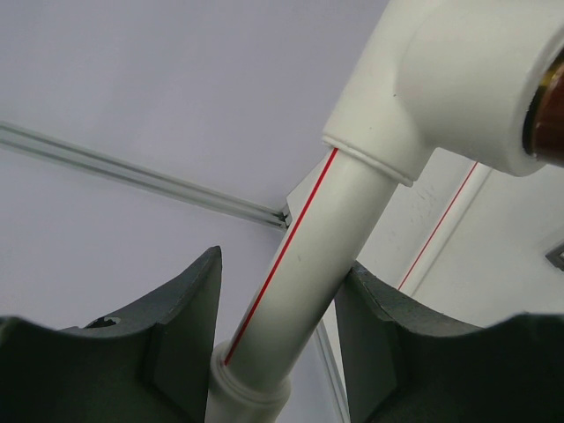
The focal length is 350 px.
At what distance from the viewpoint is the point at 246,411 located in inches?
4.50

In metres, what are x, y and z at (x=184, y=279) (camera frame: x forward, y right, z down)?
(0.107, -0.031, 0.019)

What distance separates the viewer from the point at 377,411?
0.249ft

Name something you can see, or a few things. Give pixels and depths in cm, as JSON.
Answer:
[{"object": "white pipe", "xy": [309, 264], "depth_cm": 10.9}]

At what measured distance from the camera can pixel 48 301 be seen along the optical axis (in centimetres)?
41.6

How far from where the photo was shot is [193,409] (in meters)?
0.090

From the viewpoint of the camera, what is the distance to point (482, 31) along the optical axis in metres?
0.082

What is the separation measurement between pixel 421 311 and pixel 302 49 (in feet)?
1.740

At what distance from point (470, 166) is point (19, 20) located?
581 mm

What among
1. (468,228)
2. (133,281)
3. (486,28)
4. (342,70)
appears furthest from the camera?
(342,70)

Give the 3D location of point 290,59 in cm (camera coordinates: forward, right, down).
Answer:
(53.8, 1.0, -24.6)

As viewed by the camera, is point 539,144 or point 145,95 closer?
point 539,144

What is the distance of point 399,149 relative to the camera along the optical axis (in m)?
0.099

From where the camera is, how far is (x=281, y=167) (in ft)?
2.251

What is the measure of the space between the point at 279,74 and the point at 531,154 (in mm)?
514

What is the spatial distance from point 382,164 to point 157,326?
74 mm

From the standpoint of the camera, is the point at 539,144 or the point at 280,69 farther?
the point at 280,69

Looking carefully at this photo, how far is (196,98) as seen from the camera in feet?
1.779
